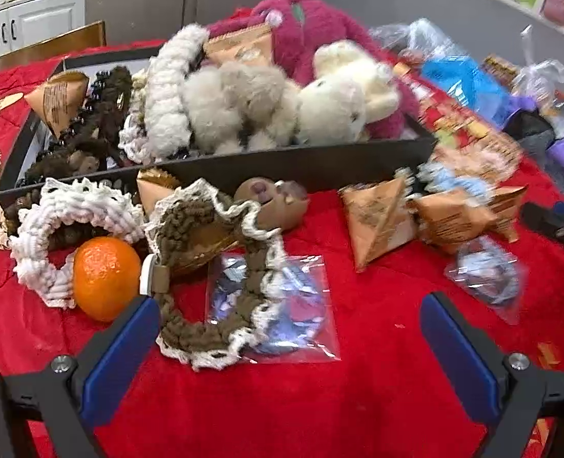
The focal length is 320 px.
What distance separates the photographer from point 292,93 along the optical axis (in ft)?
0.631

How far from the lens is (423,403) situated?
0.124m

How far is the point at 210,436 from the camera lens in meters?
0.105

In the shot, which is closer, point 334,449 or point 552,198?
point 334,449

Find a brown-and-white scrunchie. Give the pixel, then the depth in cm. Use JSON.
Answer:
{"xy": [217, 271], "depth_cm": 15.8}

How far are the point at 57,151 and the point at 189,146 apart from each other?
84 millimetres

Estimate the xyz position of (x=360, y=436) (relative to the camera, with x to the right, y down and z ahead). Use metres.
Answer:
(0.033, 0.091, 0.113)

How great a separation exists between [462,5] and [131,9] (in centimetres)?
109.7

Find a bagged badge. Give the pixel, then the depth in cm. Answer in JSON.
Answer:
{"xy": [284, 312], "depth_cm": 14.8}

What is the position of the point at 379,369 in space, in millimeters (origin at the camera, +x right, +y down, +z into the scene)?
(46, 68, 136)

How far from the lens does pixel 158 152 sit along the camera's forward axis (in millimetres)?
171

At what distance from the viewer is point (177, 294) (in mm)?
147

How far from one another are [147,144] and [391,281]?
0.542ft

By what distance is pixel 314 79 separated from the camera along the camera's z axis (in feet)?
0.733

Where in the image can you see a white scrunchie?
(58, 230)

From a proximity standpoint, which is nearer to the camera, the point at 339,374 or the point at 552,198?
the point at 339,374

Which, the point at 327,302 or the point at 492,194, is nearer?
the point at 327,302

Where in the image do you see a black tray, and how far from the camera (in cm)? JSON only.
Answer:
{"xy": [248, 163], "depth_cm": 17.2}

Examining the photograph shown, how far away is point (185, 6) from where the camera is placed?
929 mm

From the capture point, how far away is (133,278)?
12.4 cm

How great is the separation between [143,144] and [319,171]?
0.117 meters
